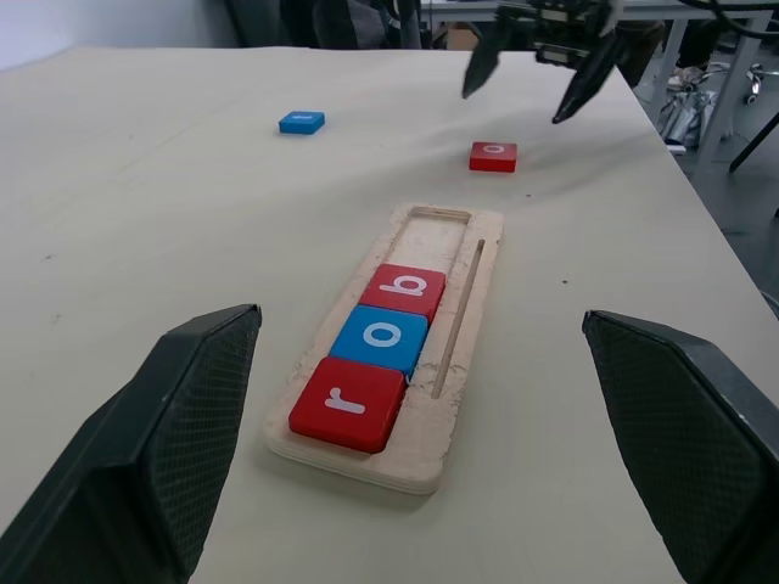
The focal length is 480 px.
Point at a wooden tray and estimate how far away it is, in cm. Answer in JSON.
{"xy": [453, 242], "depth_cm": 24.2}
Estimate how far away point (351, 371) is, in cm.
15.8
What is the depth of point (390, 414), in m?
0.144
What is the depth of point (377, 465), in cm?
13.4
